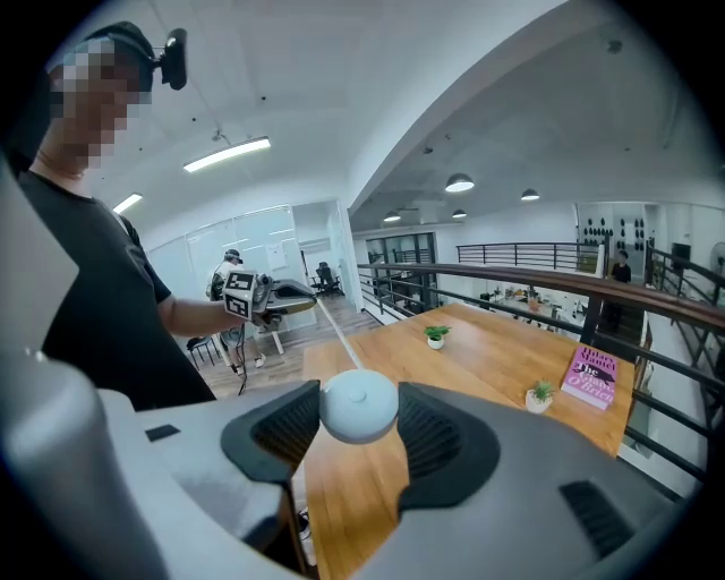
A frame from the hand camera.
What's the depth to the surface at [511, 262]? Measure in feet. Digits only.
17.1
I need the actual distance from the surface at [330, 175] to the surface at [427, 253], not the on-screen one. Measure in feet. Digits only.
18.3
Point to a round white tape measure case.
[360, 407]
